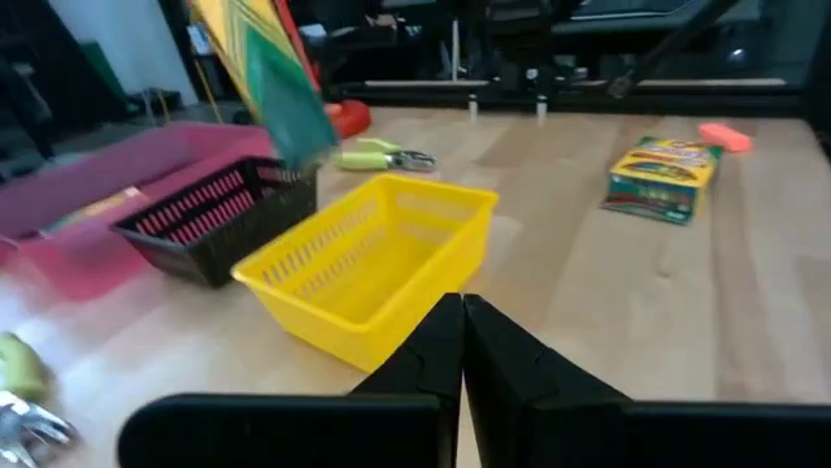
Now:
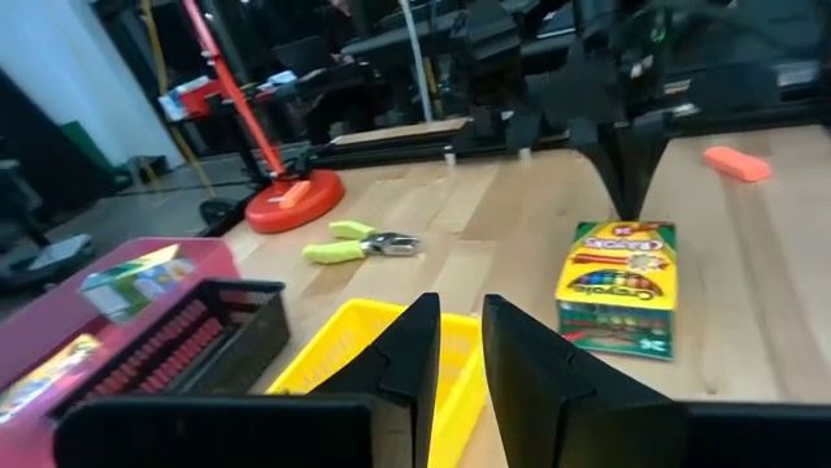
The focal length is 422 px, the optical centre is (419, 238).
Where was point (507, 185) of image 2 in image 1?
[521, 132]
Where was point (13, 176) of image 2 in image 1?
[28, 82]
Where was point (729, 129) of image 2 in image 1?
[722, 113]
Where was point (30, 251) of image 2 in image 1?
[34, 160]
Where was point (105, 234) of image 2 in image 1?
hidden
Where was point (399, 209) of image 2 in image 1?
[421, 140]
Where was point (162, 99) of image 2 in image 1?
[190, 29]
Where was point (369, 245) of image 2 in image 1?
[392, 158]
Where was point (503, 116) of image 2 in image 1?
[528, 74]
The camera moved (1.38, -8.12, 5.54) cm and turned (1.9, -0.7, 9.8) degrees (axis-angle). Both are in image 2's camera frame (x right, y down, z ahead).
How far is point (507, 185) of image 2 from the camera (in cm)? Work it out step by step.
In image 1: (521, 132)
Lens distortion: small
Corrected for the turn = (521, 132) rotated by (-1.9, 0.7, -9.8) degrees = (507, 130)
Shift in y = 130 − 185 = -55 px
Pixels from centre = 130 − 238 = -108 px
Depth = (focal length × move down − pixels from centre × move ahead) ÷ shift = (422 × (-8.12) − (-108) × 5.54) ÷ (-55) = (-3426.64 − (-598.32)) ÷ (-55) = -2828.32 ÷ (-55) = 51.4 cm
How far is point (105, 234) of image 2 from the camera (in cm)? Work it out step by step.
In image 1: hidden, so can't triangulate
Estimated depth ≈ 337.6 cm
